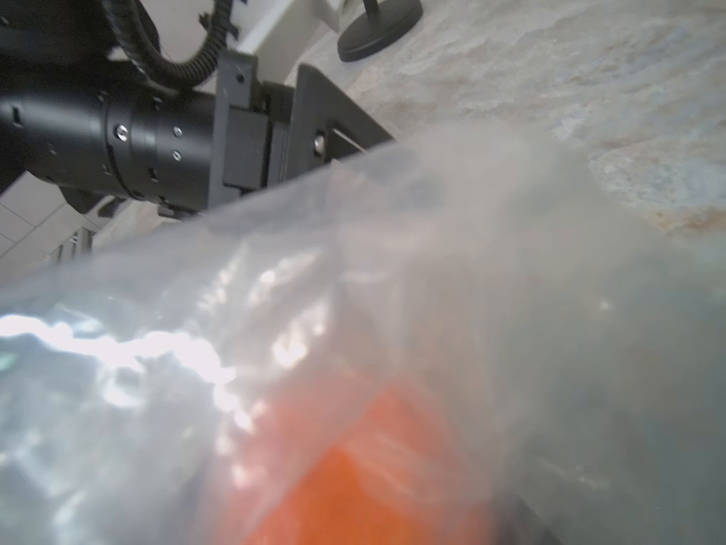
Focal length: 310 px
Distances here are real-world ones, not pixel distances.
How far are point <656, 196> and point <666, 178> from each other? 11 millimeters.
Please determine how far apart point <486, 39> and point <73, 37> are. 312 millimeters.
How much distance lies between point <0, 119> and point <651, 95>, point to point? 330 millimeters.
